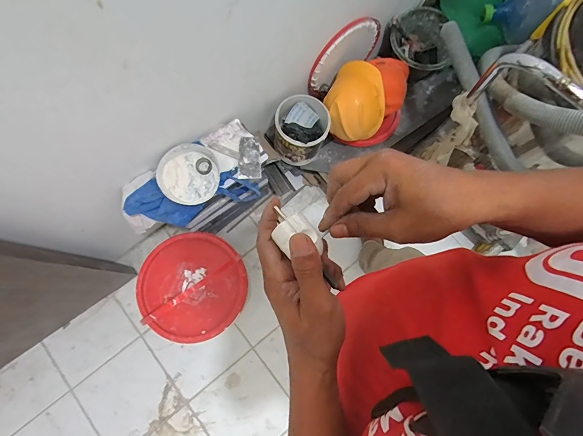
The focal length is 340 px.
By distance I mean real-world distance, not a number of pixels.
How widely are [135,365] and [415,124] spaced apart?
4.741 ft

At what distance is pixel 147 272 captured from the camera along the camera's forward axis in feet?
3.227

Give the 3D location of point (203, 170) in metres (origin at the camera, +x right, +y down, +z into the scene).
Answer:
(-0.266, -0.144, 1.020)

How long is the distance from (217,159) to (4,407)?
4.048 feet

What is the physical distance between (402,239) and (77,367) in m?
1.450

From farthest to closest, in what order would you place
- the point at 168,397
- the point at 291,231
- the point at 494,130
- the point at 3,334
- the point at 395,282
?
the point at 168,397 → the point at 3,334 → the point at 494,130 → the point at 395,282 → the point at 291,231

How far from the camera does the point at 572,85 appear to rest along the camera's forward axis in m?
0.549

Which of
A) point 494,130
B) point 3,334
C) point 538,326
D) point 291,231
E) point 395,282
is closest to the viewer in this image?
point 538,326

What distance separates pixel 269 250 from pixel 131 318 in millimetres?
1224

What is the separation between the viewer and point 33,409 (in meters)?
1.245

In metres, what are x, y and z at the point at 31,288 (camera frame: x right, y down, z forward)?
(-0.699, 0.190, 0.905)

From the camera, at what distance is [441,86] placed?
1.366 meters

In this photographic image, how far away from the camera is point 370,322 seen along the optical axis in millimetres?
341

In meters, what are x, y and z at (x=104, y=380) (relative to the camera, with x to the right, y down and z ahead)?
(-0.699, 0.609, 1.260)

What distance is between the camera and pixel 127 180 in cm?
96.8

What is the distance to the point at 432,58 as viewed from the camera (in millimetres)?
1277

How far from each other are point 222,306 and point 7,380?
0.991 meters

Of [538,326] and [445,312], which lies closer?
[538,326]

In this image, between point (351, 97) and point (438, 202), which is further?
point (351, 97)

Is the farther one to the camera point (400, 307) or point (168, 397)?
point (168, 397)

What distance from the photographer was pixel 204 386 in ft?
4.128

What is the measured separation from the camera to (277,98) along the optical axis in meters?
1.167

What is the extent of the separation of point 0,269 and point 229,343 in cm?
76.7
